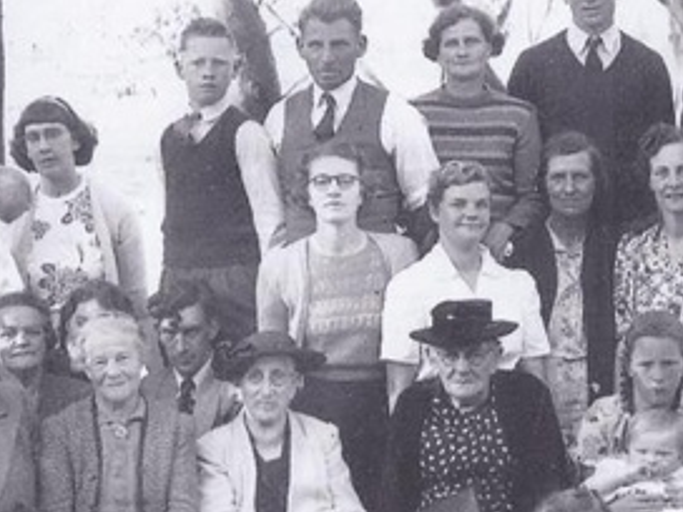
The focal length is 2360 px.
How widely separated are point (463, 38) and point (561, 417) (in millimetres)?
1181

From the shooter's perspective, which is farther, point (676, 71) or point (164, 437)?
point (676, 71)

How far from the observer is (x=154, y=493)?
21.0 feet

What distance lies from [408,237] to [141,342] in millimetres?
914

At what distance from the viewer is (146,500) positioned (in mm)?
6408

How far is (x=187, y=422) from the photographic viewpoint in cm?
651

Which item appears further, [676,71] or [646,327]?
[676,71]

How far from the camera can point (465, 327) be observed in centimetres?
652

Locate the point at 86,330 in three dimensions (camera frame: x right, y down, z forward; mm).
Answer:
(-701, 205, 6546)

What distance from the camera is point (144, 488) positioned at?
6.40m

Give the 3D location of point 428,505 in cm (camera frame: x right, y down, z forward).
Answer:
(24, 69, 652)

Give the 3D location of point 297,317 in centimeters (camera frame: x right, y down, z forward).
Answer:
(-13, 18, 685)

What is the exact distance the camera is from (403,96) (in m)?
7.34

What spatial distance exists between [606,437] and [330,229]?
3.35 ft

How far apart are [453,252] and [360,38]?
2.68ft

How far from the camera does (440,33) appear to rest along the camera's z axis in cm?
715

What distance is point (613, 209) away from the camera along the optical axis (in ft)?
23.1

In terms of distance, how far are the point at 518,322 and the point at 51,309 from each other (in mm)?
1417

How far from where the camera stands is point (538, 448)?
653cm

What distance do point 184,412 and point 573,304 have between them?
1198mm
